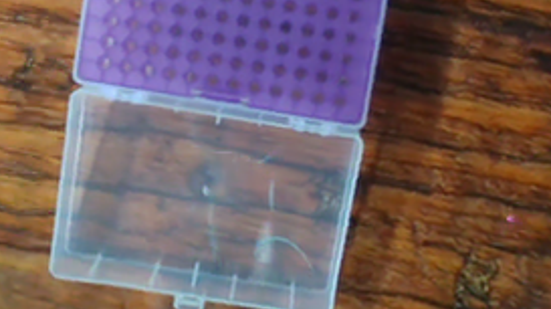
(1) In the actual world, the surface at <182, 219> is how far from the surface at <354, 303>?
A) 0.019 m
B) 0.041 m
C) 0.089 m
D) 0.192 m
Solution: C
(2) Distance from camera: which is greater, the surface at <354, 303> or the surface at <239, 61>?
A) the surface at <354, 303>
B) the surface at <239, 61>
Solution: A
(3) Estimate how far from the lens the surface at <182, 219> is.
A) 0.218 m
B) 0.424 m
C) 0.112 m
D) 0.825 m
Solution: B
